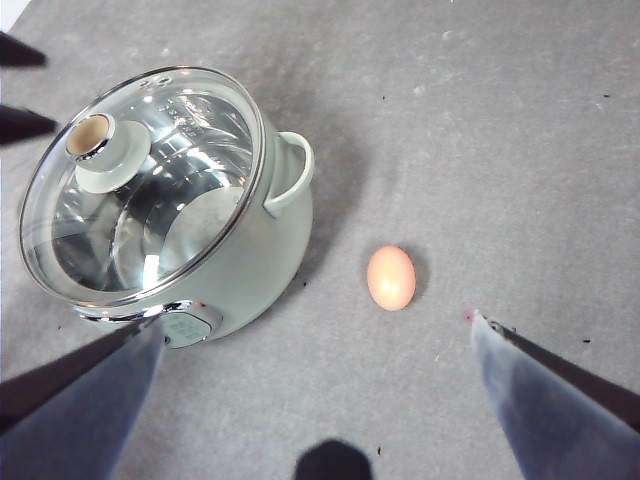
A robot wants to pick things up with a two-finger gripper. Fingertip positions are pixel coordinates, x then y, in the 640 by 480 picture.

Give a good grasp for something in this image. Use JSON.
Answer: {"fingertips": [[361, 283], [429, 281]]}

